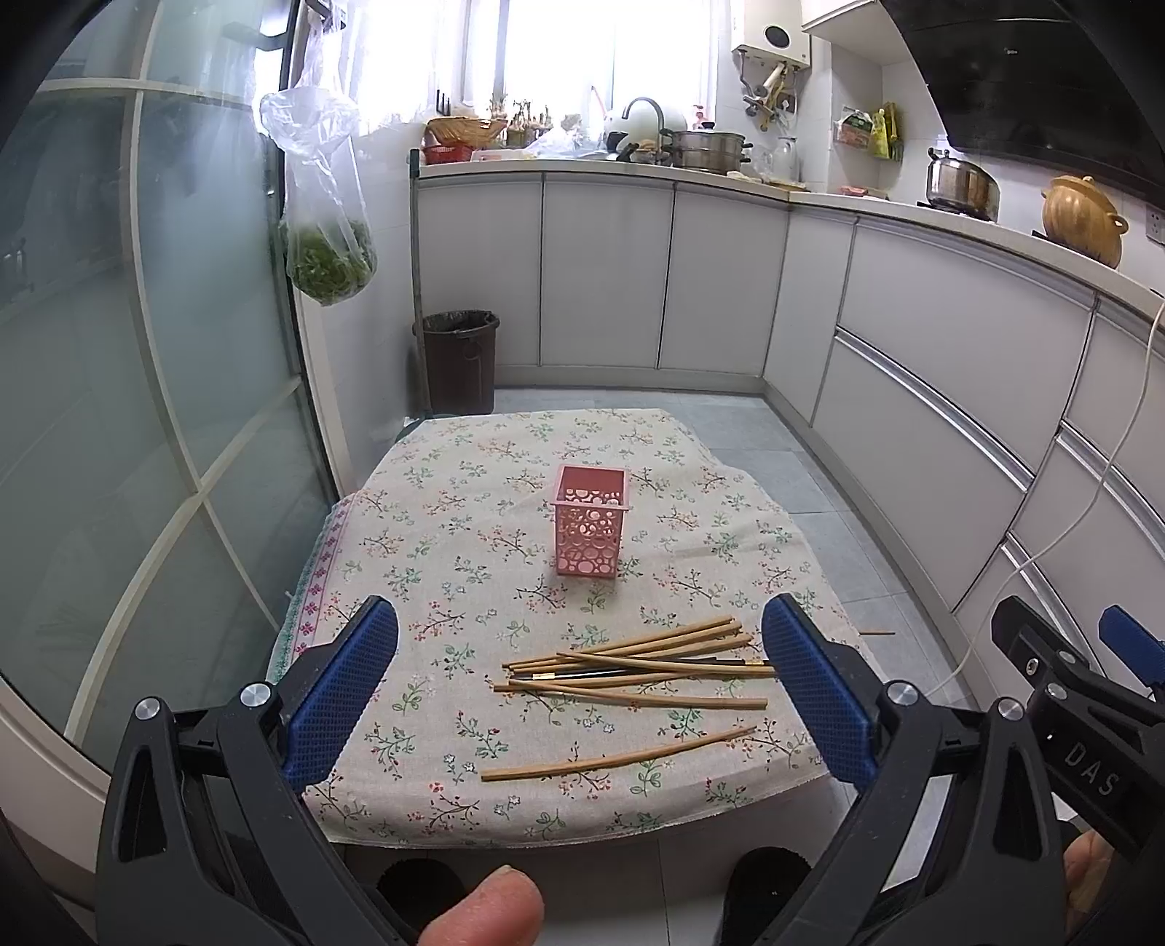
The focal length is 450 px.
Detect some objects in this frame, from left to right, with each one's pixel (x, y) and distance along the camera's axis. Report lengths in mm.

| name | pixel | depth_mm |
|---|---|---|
| clear plastic bag | [330, 256] | 386 |
| brown trash can | [460, 345] | 1212 |
| wicker basket | [475, 132] | 1146 |
| clear plastic bag | [569, 140] | 1148 |
| pink plastic basket | [588, 501] | 541 |
| stainless steel pot | [704, 149] | 1264 |

